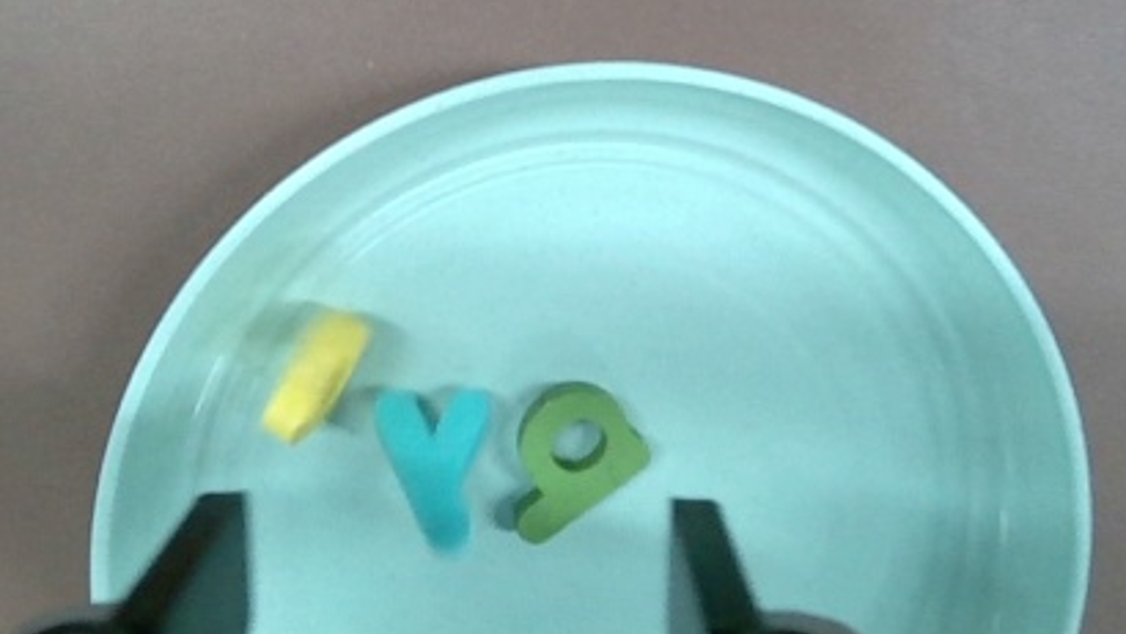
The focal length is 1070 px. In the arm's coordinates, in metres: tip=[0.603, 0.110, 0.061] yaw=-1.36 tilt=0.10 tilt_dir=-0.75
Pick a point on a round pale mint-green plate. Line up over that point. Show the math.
Round pale mint-green plate: pixel (696, 242)
Spot straight below the gripper: (458, 439)
Offset right in the image: about 0.052 m
Offset up in the image: about 0.038 m
Image right, in the arm's axes = (cos(yaw), sin(yaw)) = (cos(-1.36), sin(-1.36)) = (0.209, -0.978)
Image up, in the arm's axes = (-sin(yaw), cos(yaw)) = (0.978, 0.209)
Move = offset right * image right + offset up * image up = 0.052 * (0.209, -0.978) + 0.038 * (0.978, 0.209) = (0.048, -0.043) m
Goal = tip + move = (0.603, 0.110) + (0.048, -0.043) = (0.651, 0.067) m
Distance to move = sqrt(0.048^2 + (-0.043)^2) = 0.064 m
Lined up before the move (within 0.02 m)? 0.064 >= 0.02, so no
